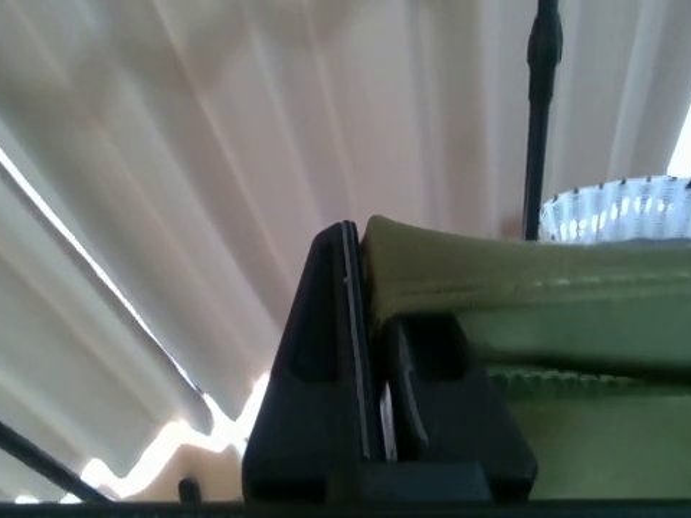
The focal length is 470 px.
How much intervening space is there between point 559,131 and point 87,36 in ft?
3.05

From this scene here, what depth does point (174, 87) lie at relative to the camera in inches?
25.49

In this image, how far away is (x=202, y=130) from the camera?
0.70m

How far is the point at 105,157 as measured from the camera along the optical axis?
0.67 metres

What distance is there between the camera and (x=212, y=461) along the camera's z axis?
3.625ft

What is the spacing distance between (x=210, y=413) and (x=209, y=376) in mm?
127

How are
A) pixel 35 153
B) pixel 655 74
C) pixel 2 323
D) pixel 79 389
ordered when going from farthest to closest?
pixel 655 74
pixel 79 389
pixel 2 323
pixel 35 153

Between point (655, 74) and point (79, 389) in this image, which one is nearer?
point (79, 389)

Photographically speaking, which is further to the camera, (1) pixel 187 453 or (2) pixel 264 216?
(1) pixel 187 453

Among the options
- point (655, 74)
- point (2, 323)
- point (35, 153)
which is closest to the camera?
point (35, 153)

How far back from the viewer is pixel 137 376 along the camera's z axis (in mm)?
929

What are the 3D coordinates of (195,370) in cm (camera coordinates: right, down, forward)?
(-32.0, 23.6, 98.1)

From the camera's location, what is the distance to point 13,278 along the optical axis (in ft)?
2.35

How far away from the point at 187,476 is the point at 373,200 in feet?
2.54

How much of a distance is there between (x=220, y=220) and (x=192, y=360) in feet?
1.11

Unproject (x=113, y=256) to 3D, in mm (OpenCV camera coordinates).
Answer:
(-376, -4, 739)

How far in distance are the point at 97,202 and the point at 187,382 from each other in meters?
0.47

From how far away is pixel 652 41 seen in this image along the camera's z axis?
1.01m

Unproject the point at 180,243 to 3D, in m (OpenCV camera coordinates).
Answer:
(-0.287, -0.027, 0.802)

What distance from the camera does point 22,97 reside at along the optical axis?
56.2 cm

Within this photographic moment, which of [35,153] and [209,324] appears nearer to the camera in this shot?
[35,153]

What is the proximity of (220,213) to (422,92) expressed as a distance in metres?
0.41

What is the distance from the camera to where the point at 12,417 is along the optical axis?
85.8 cm
